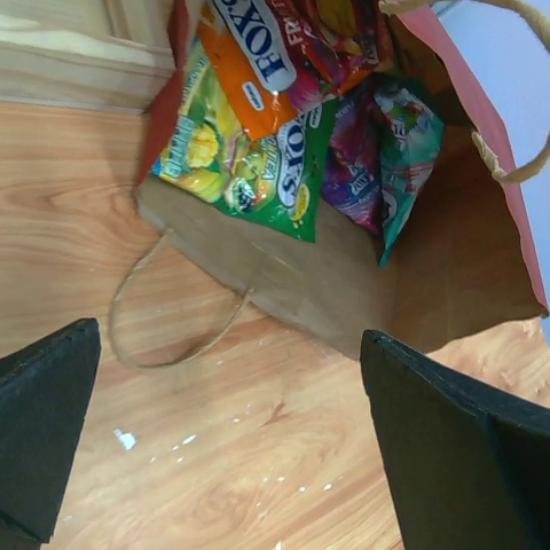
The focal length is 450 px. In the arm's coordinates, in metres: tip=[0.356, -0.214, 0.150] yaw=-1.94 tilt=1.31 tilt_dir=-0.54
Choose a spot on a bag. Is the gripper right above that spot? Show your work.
Bag: pixel (461, 275)
Where the gripper would land: (96, 384)
Gap right in the picture ≈ 0.254 m
Gap up in the picture ≈ 0.104 m
Picture right, in the arm's axes = (cos(yaw), sin(yaw)) = (cos(-1.94), sin(-1.94)) = (-0.361, -0.933)
Picture up, in the arm's axes = (-sin(yaw), cos(yaw)) = (0.933, -0.361)
Move = gap right * picture right + gap up * picture up = 0.254 * (-0.361, -0.933) + 0.104 * (0.933, -0.361) = (0.005, -0.275) m
Goal = tip + move = (0.356, -0.214) + (0.005, -0.275) = (0.361, -0.489) m
Length of the move = sqrt(0.005^2 + (-0.275)^2) = 0.275 m
Lined up (within 0.02 m)? 0.275 >= 0.02, so no
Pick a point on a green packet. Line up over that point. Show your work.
Green packet: pixel (265, 182)
Where the gripper would land: (96, 384)
Gap right in the picture ≈ 0.098 m
Gap up in the picture ≈ 0.159 m
Picture right, in the arm's axes = (cos(yaw), sin(yaw)) = (cos(-1.94), sin(-1.94)) = (-0.361, -0.933)
Picture up, in the arm's axes = (-sin(yaw), cos(yaw)) = (0.933, -0.361)
Move = gap right * picture right + gap up * picture up = 0.098 * (-0.361, -0.933) + 0.159 * (0.933, -0.361) = (0.113, -0.149) m
Goal = tip + move = (0.356, -0.214) + (0.113, -0.149) = (0.469, -0.363) m
Length of the move = sqrt(0.113^2 + (-0.149)^2) = 0.187 m
Lined up before the move (within 0.02 m)? 0.187 >= 0.02, so no
